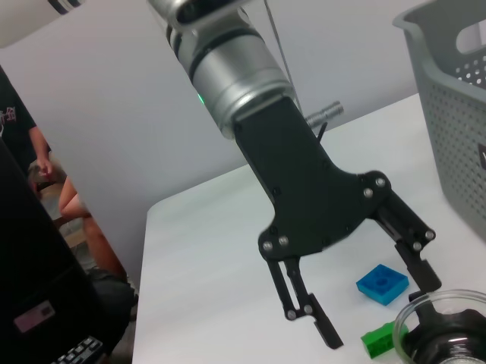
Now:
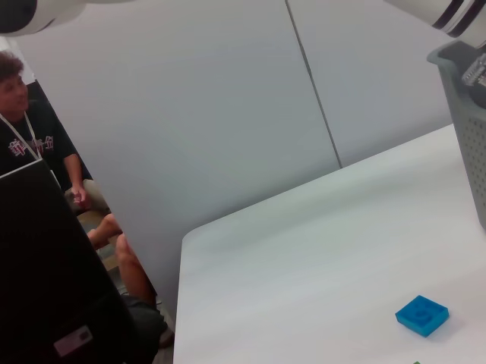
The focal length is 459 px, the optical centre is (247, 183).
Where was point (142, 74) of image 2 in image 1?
[101, 39]
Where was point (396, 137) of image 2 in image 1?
[364, 108]
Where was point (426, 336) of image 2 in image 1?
[385, 304]
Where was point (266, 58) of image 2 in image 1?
hidden
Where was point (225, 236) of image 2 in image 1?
[191, 209]
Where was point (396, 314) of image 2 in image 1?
[357, 283]
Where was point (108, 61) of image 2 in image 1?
[64, 24]
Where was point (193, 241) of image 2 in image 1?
[158, 214]
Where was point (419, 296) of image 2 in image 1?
[380, 265]
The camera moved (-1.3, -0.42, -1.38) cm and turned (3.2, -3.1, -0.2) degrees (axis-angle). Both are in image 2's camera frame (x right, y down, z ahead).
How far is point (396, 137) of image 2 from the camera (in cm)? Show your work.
Match in image 1: (364, 108)
Lens distortion: small
Without the rotation = (364, 108) rotated by (-3.2, 3.1, 0.2) degrees = (390, 134)
Disparity in x = 390 − 396 = -6 px, too small to triangulate
Depth by eye ≈ 78.5 cm
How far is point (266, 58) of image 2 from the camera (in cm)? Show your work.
Match in image 1: hidden, so can't triangulate
Depth by eye ≈ 71.0 cm
